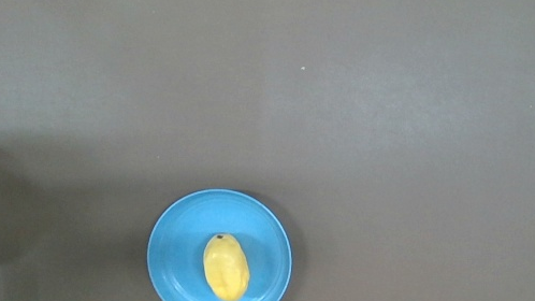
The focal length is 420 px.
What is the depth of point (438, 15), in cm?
54.2
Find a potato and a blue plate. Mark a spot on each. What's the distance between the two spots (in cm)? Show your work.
Potato: at (226, 267), depth ≈ 53.0 cm
Blue plate: at (172, 260), depth ≈ 58.2 cm
Difference across the image ≈ 8.7 cm
Depth difference = 58.2 - 53.0 = 5.2 cm
Straight-line distance = √(difference across the image² + depth difference²) = √(8.7² + 5.2²) = 10.1 cm
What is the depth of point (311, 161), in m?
0.57
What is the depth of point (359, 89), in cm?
55.6
